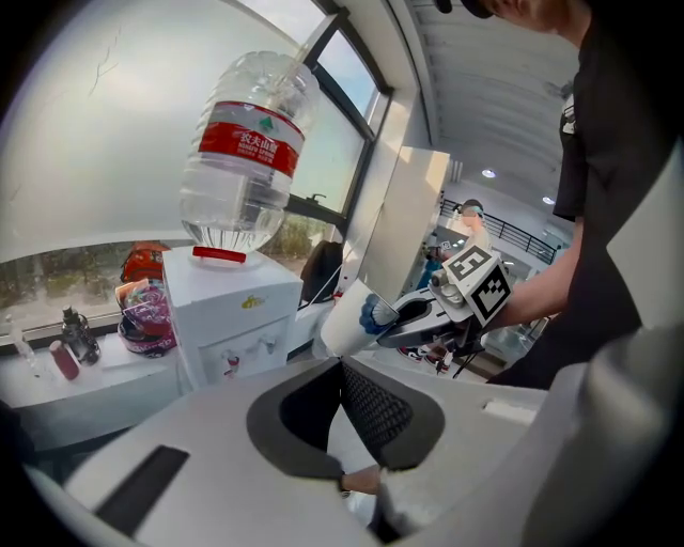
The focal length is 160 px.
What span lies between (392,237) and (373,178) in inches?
22.74

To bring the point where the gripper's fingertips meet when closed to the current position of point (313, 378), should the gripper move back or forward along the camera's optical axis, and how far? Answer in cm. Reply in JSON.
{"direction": "back", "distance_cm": 3.0}

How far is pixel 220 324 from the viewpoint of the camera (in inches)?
10.14

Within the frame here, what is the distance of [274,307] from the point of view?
36.8cm

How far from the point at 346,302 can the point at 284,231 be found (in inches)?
42.64

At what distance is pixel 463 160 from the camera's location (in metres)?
1.839

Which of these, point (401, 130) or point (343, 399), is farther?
point (401, 130)

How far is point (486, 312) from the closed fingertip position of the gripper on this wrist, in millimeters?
181

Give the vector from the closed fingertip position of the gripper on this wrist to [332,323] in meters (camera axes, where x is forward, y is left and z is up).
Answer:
(0.103, 0.018, -0.013)

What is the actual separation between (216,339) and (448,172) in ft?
5.649

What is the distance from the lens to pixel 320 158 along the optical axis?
3.206ft

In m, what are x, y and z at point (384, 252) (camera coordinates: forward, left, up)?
(1.358, -0.377, 0.187)

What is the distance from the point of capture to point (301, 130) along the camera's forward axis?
0.891ft

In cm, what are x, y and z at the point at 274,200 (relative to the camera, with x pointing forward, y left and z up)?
(30.7, 13.8, 15.5)

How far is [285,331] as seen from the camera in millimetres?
462

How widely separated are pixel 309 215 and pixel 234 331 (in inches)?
40.32

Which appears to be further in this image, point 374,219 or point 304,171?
point 374,219

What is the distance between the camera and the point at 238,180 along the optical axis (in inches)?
9.12

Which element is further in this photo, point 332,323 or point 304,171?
point 304,171

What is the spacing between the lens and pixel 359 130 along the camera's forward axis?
43.38 inches

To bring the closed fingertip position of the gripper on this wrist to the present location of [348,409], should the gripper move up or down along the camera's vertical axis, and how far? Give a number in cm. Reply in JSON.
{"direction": "down", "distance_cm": 4.0}

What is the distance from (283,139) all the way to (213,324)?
368 mm

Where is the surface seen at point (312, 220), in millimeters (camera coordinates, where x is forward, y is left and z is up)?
(1309, 233, 453)

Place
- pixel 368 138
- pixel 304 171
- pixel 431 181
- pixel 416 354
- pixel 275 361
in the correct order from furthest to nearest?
pixel 416 354
pixel 368 138
pixel 431 181
pixel 304 171
pixel 275 361

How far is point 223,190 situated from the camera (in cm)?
22.8

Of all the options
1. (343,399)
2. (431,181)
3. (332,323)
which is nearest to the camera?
(343,399)

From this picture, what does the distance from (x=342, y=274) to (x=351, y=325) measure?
4.264 feet
